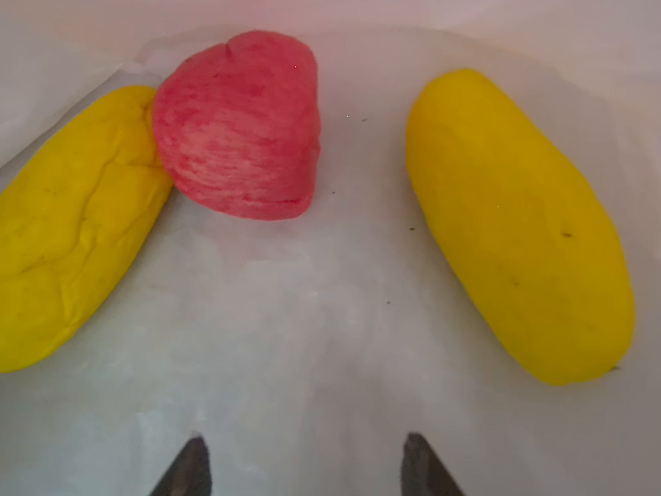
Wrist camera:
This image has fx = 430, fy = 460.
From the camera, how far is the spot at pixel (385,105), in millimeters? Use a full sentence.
The distance from the camera to the spot at pixel (385,105) is 225 mm.

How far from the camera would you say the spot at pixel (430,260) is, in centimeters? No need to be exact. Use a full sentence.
The range from the camera to the spot at pixel (430,260) is 19 cm.

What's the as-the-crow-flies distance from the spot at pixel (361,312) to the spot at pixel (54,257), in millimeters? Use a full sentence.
A string stretched from the spot at pixel (361,312) to the spot at pixel (54,257) would measure 116 mm.

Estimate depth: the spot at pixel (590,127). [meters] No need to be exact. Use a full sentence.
The spot at pixel (590,127) appears at a camera distance of 0.23 m.

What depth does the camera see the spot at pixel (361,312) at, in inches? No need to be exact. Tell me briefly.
The spot at pixel (361,312) sits 7 in from the camera.

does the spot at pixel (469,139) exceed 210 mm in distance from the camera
No

